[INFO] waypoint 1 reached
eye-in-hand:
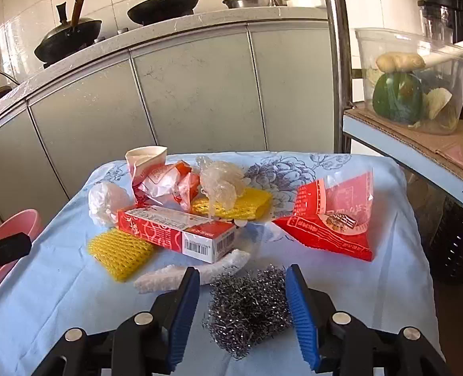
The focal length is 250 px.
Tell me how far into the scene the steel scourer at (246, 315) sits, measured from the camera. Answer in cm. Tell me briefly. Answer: 14.1 cm.
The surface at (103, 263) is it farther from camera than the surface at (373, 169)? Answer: No.
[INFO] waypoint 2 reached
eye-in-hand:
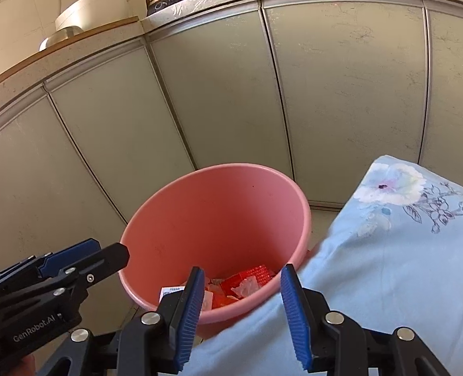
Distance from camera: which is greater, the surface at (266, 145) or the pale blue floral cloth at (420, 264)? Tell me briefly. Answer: The surface at (266, 145) is the more distant one.
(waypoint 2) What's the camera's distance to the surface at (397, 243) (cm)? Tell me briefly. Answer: The camera is 18.6 cm from the surface at (397, 243).
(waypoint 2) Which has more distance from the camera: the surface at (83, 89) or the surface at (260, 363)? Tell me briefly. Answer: The surface at (83, 89) is the farther one.
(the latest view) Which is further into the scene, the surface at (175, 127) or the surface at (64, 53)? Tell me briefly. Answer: The surface at (175, 127) is more distant.
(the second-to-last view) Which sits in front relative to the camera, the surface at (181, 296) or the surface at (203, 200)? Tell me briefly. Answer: The surface at (181, 296) is nearer the lens.
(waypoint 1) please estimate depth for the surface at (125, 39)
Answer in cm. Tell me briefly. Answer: Its depth is about 60.9 cm.
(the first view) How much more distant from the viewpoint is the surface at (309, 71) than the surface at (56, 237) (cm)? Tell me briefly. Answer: That's about 55.2 cm.
